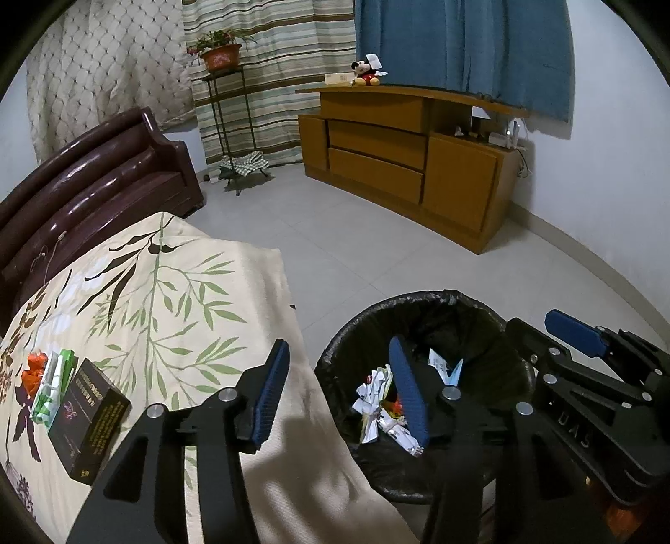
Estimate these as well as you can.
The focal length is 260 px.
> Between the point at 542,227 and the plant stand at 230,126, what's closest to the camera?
point at 542,227
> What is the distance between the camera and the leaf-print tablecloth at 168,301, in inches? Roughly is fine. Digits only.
7
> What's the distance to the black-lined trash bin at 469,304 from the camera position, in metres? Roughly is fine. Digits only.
0.28
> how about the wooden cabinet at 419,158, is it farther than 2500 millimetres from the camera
no
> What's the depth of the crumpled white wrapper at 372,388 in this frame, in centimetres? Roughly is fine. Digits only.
27
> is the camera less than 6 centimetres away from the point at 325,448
no
